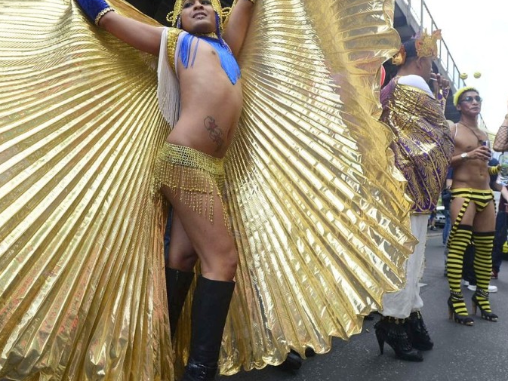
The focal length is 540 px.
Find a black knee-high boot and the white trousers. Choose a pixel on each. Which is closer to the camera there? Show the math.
Black knee-high boot: at (177, 294), depth ~ 228.9 cm
White trousers: at (414, 275), depth ~ 305.5 cm
Depths: 228.9 < 305.5
Answer: black knee-high boot
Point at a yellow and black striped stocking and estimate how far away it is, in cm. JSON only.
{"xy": [457, 263], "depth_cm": 396.7}
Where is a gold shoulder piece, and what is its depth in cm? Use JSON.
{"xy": [172, 46], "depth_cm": 232.5}
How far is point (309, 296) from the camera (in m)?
2.205
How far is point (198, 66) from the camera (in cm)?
228.2
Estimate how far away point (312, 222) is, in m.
2.300
